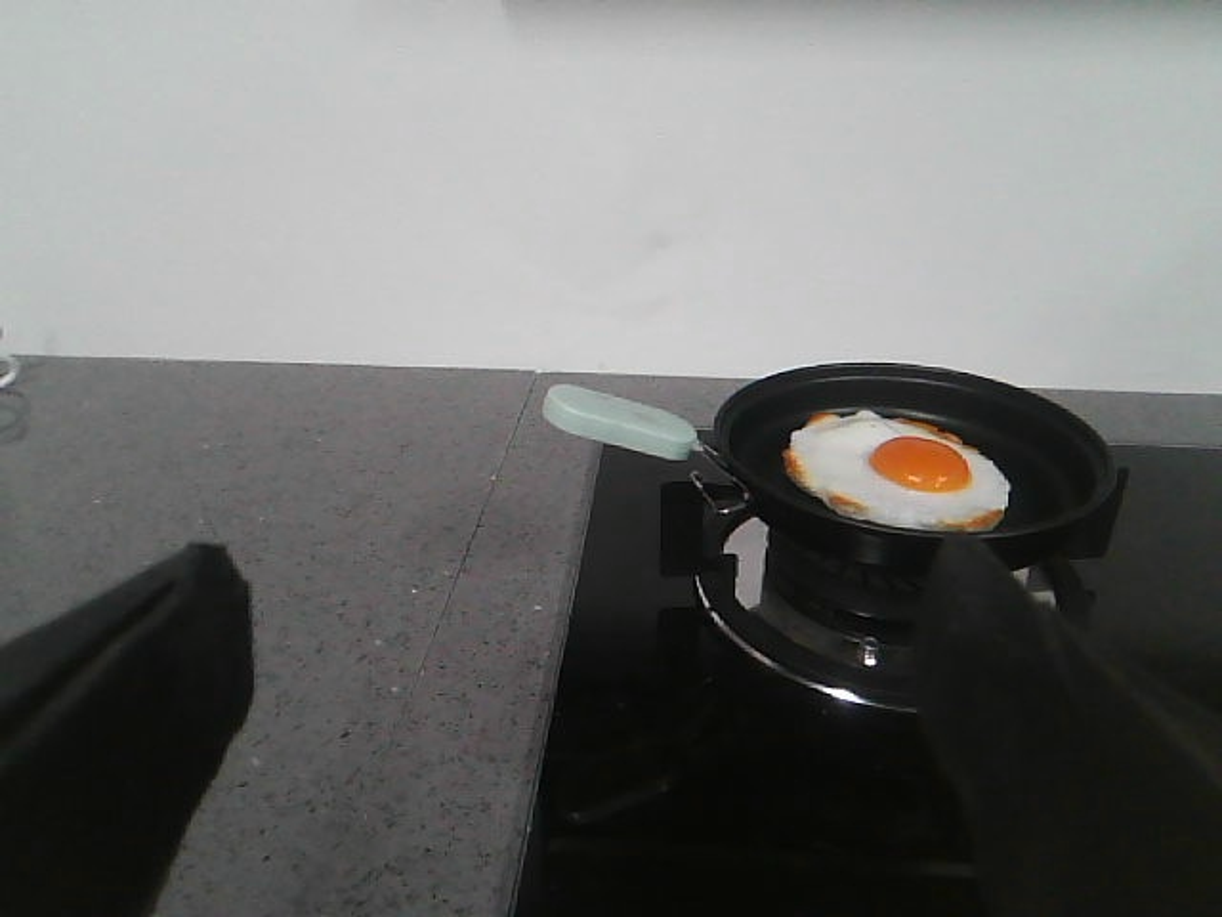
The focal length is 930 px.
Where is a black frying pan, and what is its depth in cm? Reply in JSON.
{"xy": [1058, 467], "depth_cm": 42.3}
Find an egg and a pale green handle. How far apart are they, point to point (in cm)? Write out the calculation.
Egg: pixel (898, 472), depth ≈ 41.1 cm
Pale green handle: pixel (592, 415), depth ≈ 37.1 cm
Gap across the image ≈ 13.5 cm
Depth gap = 41.1 - 37.1 = 4.0 cm
Total distance = √(gap across the image² + depth gap²) = √(13.5² + 4.0²) = 14.1 cm
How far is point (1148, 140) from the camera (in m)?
0.61
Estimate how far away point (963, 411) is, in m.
0.47
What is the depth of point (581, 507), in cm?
53.4
